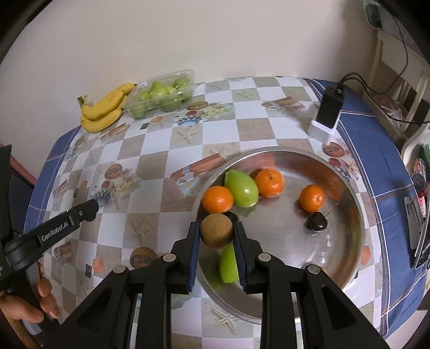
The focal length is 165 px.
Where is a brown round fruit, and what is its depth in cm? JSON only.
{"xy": [217, 231], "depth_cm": 11.2}
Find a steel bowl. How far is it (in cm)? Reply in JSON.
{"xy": [349, 193], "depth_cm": 17.6}
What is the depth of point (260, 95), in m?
0.34
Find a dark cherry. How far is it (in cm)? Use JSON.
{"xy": [316, 222], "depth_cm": 18.1}
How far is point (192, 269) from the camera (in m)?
0.07
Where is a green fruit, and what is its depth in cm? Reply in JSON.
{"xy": [228, 264], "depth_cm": 16.8}
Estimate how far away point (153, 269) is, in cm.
6.6
